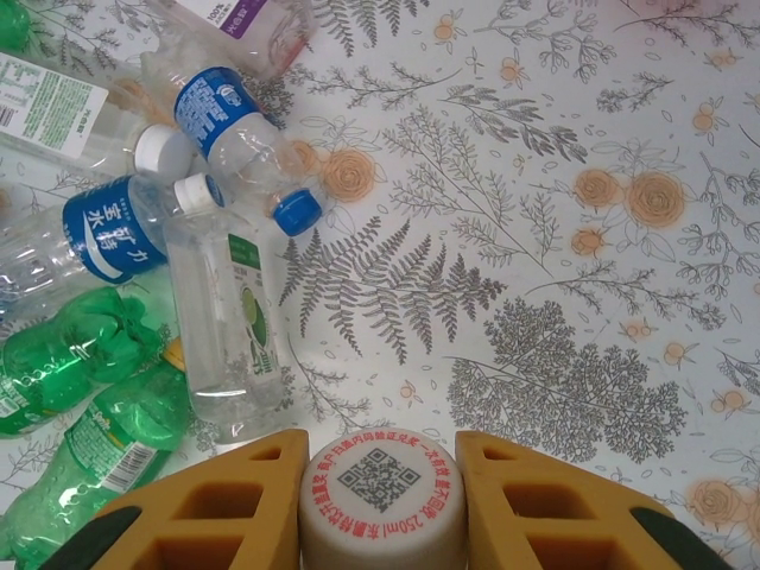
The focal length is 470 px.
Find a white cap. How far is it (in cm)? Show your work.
Pixel: (164, 151)
Edge pixels: (137, 144), (191, 162)
Span in the image = sqrt((191 - 137)^2 + (162 - 144)^2) = 57 px
Real span: about 3.8 cm
Depth = focal length * real span / span in the image = 470 * 3.8 / 57 = 31.3 cm
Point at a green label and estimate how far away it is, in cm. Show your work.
Pixel: (103, 450)
Edge pixels: (78, 420), (141, 474)
Span in the image = sqrt((141 - 78)^2 + (474 - 420)^2) = 83 px
Real span: about 5.2 cm
Depth = focal length * real span / span in the image = 470 * 5.2 / 83 = 29.4 cm
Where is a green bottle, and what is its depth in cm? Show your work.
Pixel: (93, 343)
Edge pixels: (44, 322), (86, 396)
Span in the image = sqrt((86 - 44)^2 + (396 - 322)^2) = 85 px
Real span: about 5.5 cm
Depth = focal length * real span / span in the image = 470 * 5.5 / 85 = 30.4 cm
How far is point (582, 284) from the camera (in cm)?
32.0
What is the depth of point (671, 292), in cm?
31.5
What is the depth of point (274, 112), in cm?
35.0
